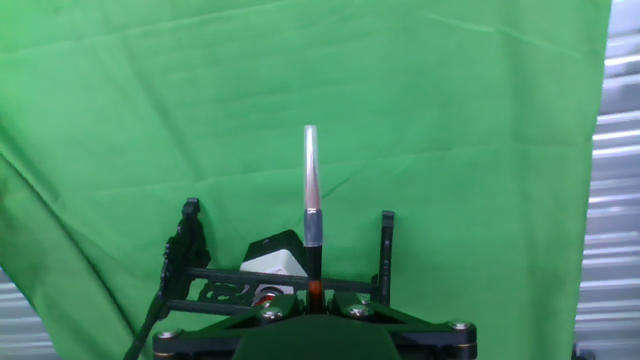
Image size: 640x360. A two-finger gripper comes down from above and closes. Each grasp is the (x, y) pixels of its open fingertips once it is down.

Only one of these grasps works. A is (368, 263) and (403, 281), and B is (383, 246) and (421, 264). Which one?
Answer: A

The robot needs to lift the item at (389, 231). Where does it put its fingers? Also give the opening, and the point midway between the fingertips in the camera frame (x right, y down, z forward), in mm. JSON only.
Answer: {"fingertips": [[373, 266], [398, 279]], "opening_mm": 33, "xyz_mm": [70, 108, 502]}

